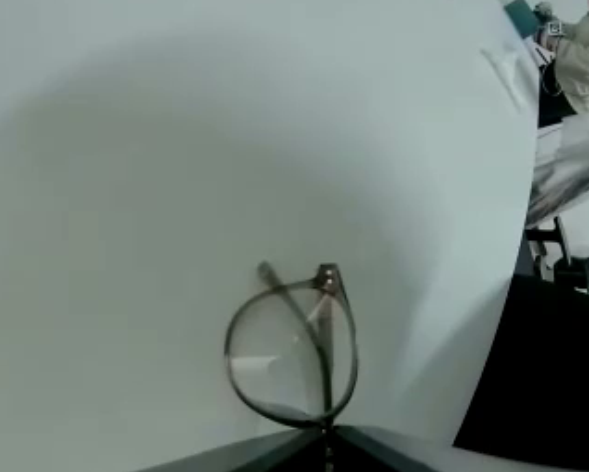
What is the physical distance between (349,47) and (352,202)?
12.6 centimetres

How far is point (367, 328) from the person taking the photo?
0.458 ft

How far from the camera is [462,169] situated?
0.770ft

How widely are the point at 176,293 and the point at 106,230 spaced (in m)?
0.035

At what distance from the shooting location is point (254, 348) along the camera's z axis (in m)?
0.110

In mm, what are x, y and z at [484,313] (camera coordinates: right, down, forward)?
(170, 64, 209)

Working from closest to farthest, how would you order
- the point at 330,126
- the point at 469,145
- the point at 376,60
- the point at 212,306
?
1. the point at 212,306
2. the point at 330,126
3. the point at 376,60
4. the point at 469,145

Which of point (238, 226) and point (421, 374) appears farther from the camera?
point (421, 374)

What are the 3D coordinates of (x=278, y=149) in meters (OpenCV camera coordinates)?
(-0.008, -0.043, 0.141)

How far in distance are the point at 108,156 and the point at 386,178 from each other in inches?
5.86

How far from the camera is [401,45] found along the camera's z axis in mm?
234

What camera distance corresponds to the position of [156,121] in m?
0.114

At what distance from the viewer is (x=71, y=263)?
87mm

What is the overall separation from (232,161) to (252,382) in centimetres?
9.7

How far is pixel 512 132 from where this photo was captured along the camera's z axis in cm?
36.6

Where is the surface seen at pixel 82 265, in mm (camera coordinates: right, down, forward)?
(-75, 7, 89)

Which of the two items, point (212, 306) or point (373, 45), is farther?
point (373, 45)

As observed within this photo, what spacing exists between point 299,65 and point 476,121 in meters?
0.243

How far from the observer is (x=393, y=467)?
0.056 meters

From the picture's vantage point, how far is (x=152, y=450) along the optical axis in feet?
0.263

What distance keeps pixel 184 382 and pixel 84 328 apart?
4.1cm

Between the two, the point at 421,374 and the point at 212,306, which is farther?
the point at 421,374

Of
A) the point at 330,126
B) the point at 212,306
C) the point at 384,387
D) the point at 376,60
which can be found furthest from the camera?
the point at 376,60
